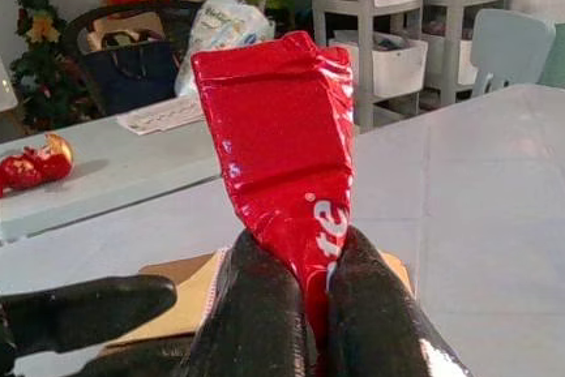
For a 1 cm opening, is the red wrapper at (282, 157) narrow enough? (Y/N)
N
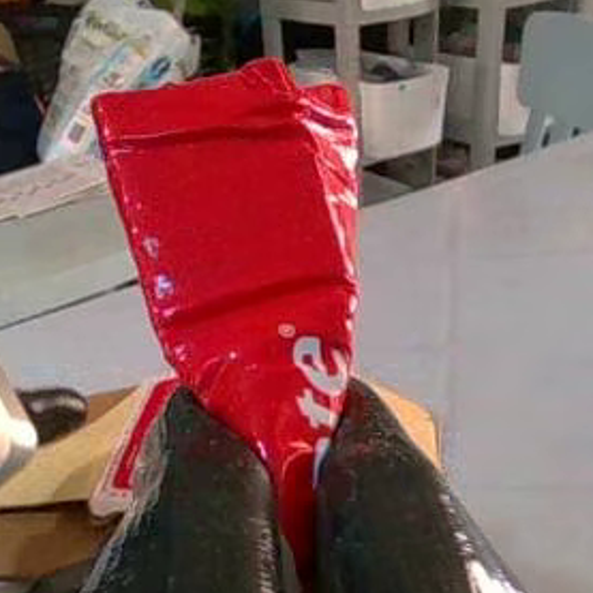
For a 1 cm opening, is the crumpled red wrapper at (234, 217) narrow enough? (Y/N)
N
